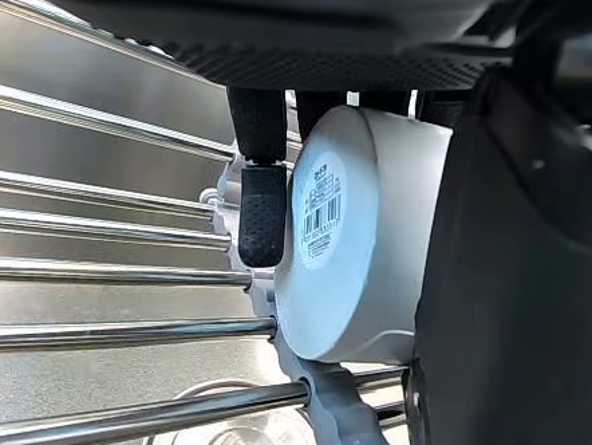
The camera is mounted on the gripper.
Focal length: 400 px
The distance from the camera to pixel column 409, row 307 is 7.8 centimetres.
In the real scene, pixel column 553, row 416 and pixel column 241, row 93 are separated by 10.8 centimetres, point to point.
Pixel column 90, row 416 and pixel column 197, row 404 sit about 1.9 centimetres from each other.
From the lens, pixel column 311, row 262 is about 10.4 centimetres away.
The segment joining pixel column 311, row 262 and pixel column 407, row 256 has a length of 3.3 centimetres.
